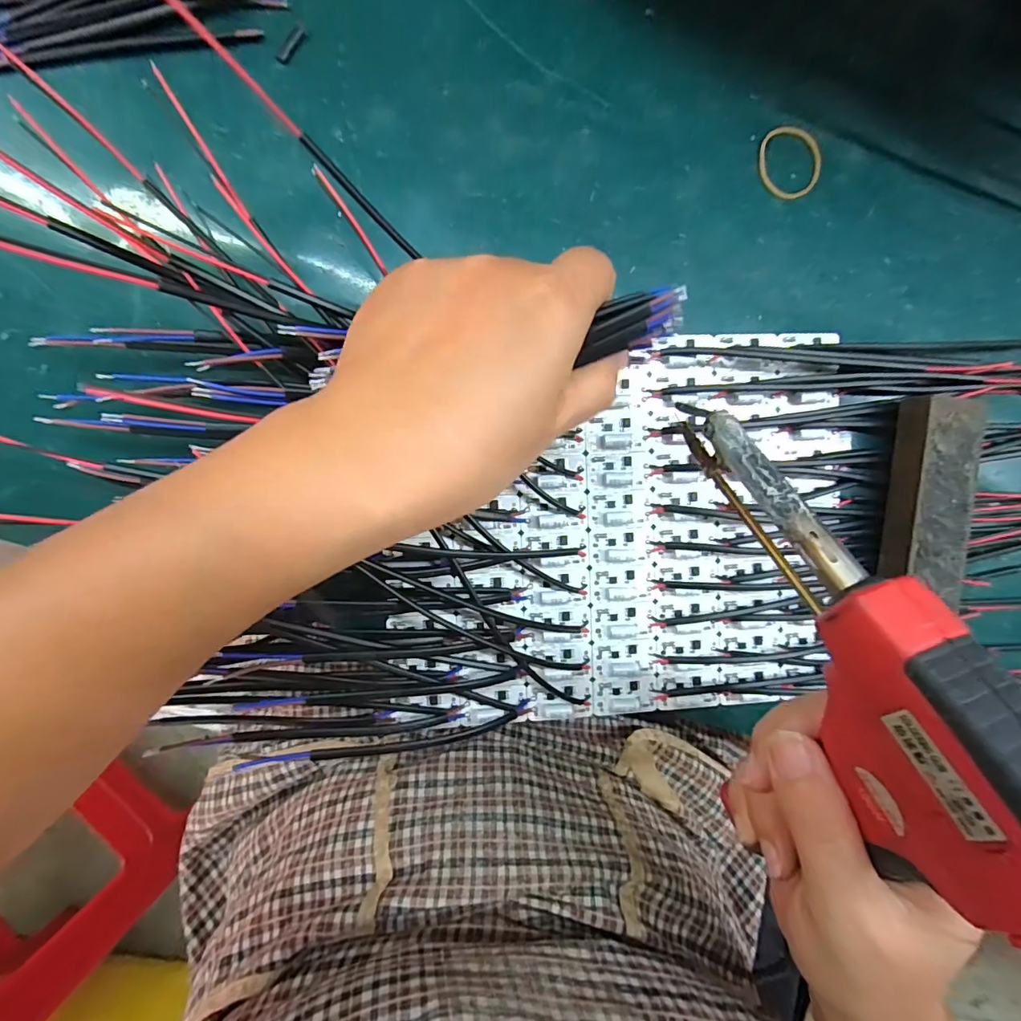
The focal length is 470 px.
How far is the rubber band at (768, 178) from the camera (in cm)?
24.7
